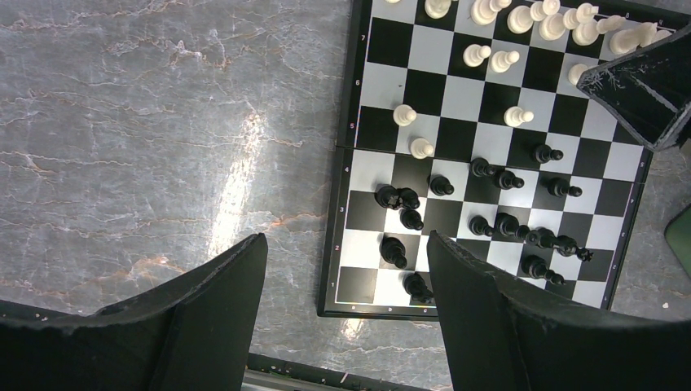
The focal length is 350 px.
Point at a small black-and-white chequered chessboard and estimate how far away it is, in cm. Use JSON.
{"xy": [407, 69], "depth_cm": 26.4}
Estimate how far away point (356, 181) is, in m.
0.275
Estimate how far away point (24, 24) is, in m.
0.238
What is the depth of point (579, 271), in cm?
32.1
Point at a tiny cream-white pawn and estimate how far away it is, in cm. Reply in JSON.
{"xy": [517, 116], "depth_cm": 27.7}
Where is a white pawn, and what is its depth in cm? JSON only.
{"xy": [476, 52], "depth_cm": 25.6}
